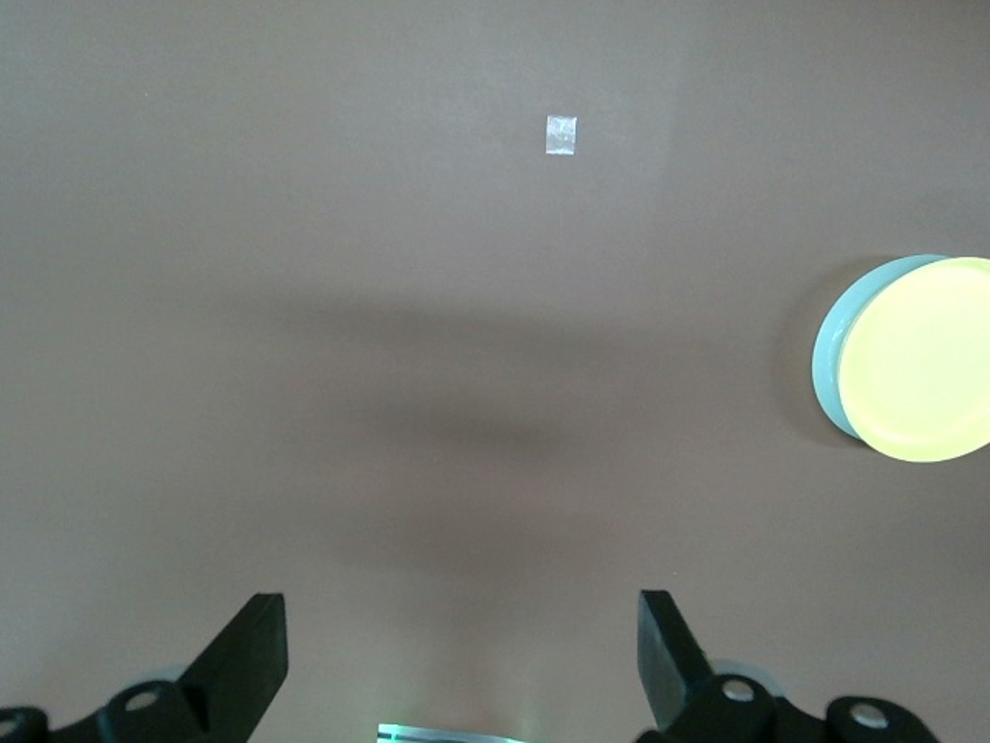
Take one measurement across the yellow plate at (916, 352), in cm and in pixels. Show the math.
Physical size ~ 16.7 cm
Opposite edges: (914, 271), (914, 460)
Size in the image = 460 - 271 = 189 px
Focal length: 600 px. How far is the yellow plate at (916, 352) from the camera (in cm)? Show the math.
Depth = focal length * physical size / size in the image = 600 * 16.7 / 189 = 53.0 cm
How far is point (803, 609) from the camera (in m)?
0.63
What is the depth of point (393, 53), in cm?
47.4
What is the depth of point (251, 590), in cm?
62.0
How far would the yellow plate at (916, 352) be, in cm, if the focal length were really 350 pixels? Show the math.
Depth = focal length * physical size / size in the image = 350 * 16.7 / 189 = 30.9 cm
